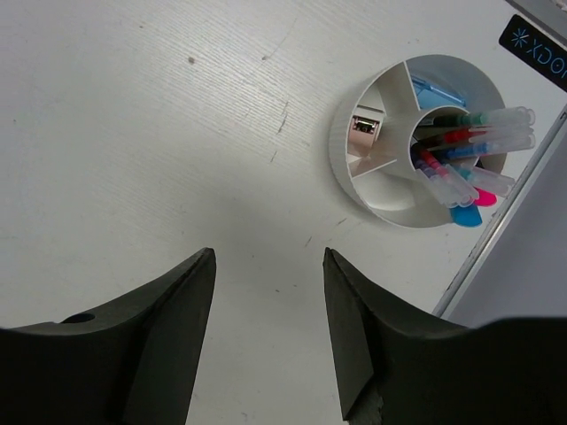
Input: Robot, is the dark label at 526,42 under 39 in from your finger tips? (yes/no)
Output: yes
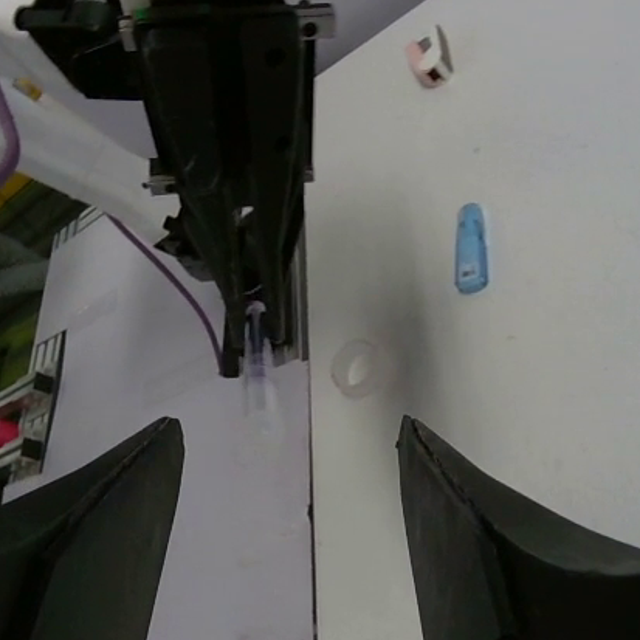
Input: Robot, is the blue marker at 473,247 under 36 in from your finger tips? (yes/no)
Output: yes
